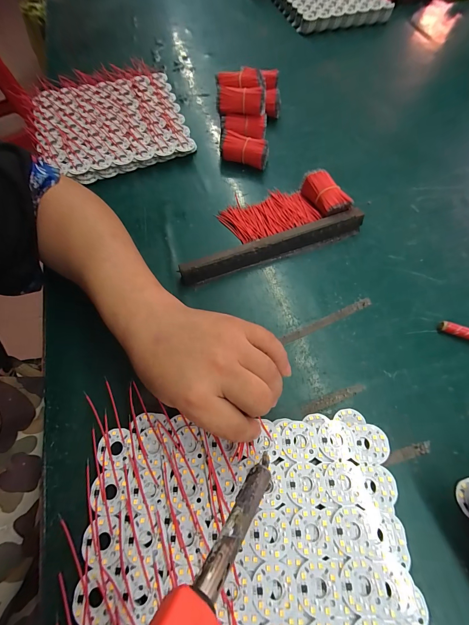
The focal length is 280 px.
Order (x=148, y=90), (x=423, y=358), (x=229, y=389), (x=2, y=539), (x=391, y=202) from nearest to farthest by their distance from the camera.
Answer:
1. (x=229, y=389)
2. (x=2, y=539)
3. (x=423, y=358)
4. (x=391, y=202)
5. (x=148, y=90)

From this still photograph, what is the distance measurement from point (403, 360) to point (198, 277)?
0.235 m

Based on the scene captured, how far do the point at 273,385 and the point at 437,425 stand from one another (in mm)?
176

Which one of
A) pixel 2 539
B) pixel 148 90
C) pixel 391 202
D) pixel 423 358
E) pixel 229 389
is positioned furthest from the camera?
pixel 148 90

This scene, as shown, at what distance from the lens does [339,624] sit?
0.185 metres

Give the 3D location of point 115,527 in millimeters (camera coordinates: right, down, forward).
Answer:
(-89, 161, 210)

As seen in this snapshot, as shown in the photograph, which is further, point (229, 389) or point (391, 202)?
point (391, 202)

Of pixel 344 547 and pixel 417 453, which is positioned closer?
pixel 344 547

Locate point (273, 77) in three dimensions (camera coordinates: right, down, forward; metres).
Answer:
(0.068, -0.402, 0.479)

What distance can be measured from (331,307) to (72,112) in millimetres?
503

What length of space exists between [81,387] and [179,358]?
0.149 m

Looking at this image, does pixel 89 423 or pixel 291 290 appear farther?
pixel 291 290

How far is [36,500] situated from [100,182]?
389mm

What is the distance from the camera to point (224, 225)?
0.368 meters

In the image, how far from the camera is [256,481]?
0.182 meters

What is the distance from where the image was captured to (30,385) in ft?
0.803

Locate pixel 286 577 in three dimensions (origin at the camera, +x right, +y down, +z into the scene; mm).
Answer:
(36, 186, 196)

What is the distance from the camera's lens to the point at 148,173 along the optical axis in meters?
0.423

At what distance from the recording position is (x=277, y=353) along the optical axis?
0.718 ft

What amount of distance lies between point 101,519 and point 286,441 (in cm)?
15.4

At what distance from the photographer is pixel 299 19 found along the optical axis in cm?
62.3

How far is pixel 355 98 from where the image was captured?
49.8 centimetres

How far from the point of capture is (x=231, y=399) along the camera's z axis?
19.1cm
